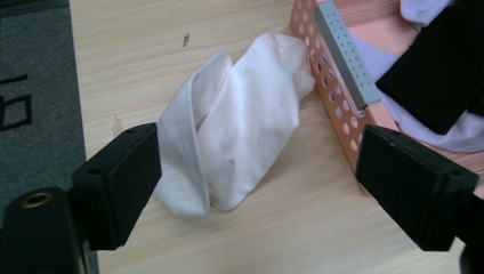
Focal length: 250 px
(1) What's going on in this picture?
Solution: Two black gripper fingers are held over a light wood surface where a crumpled white fabric item lies beside a pink container holding dark and pale fabric.
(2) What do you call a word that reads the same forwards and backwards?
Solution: A palindrome
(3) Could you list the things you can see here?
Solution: I can see a crumpled white cloth item, a pink perforated container with dark and pale fabric in it, a light wood surface, a patch of dark grey carpet-like material and two black gripper fingers.
(4) Can I get the width of the crumpled white sock near (x=239, y=131)? Tell me briefly.
Solution: Best guess: 91mm.
(5) How long is it, the crumpled white sock near (x=239, y=131)? Answer in a sentence.
Solution: It measures roughly 177mm.
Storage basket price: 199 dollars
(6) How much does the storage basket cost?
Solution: The storage basket costs 199 dollars.
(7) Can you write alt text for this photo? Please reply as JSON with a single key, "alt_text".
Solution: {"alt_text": "Black gripper fingers on either side of a crumpled white cloth item on a light wood surface, next to a pink perforated container of fabric items"}
(8) Which would the camera see as farther away: the black sock near (x=440, y=80) or the crumpled white sock near (x=239, y=131)? Answer in a sentence.
Solution: The farther one is the black sock.
